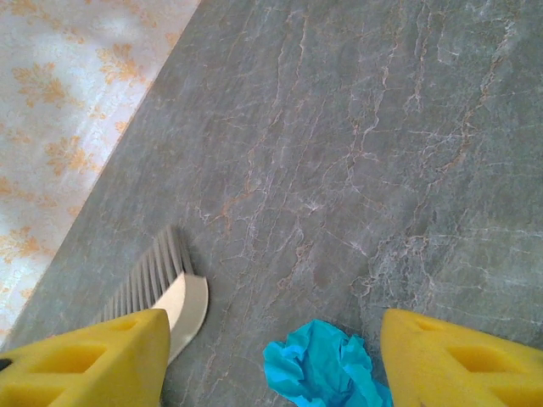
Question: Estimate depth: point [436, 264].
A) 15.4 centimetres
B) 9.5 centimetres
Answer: A) 15.4 centimetres

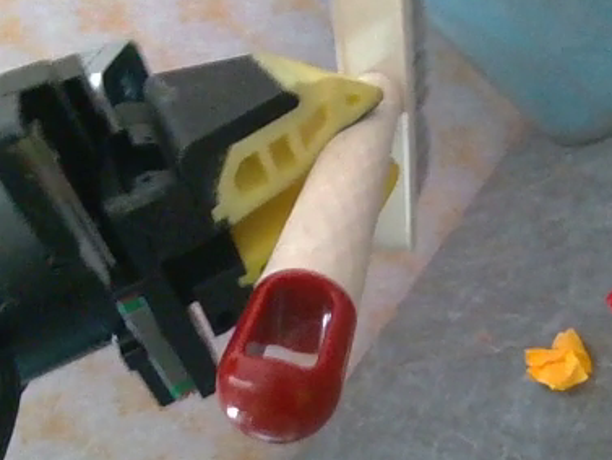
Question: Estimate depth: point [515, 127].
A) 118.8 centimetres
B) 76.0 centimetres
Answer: B) 76.0 centimetres

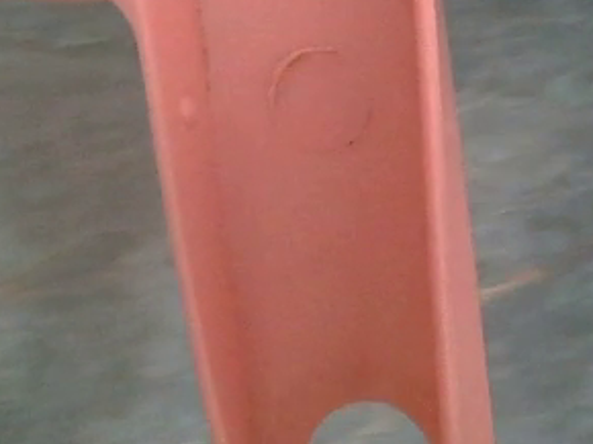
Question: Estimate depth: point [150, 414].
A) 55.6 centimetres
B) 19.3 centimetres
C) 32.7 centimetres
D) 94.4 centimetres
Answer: C) 32.7 centimetres

